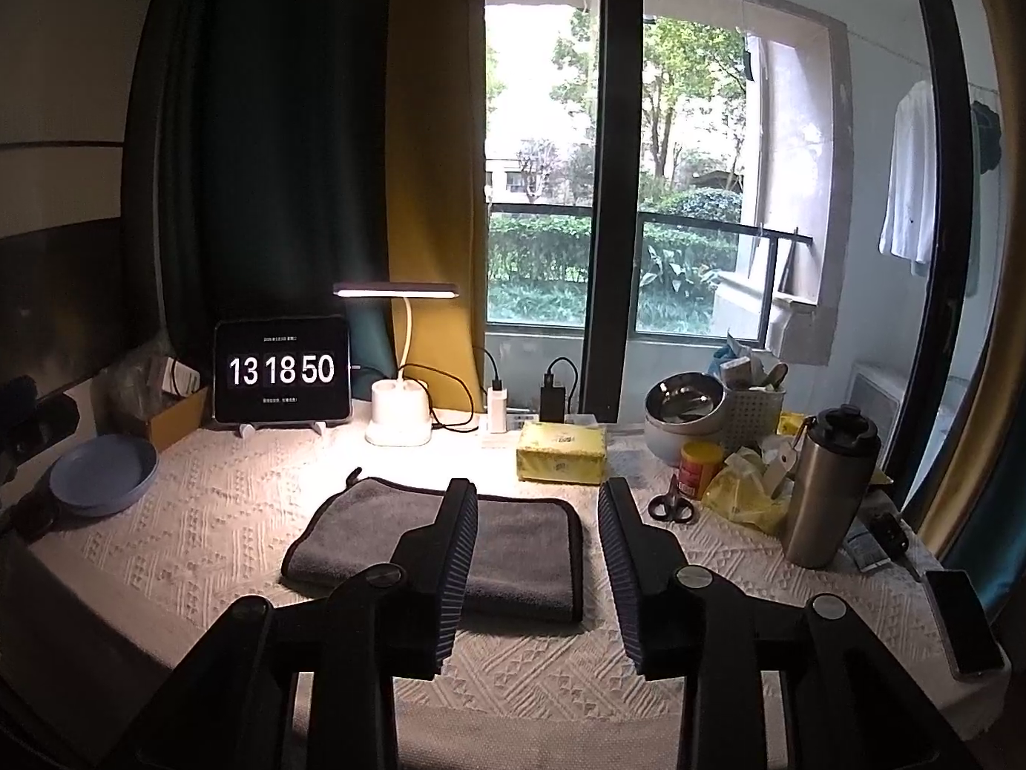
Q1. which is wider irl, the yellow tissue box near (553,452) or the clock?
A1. the clock

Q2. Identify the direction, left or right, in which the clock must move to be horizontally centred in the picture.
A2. right

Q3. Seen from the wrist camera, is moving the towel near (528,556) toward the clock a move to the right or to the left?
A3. left

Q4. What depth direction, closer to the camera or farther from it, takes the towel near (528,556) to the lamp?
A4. farther

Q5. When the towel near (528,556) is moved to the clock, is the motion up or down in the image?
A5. up

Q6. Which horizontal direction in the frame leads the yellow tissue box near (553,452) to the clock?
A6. left

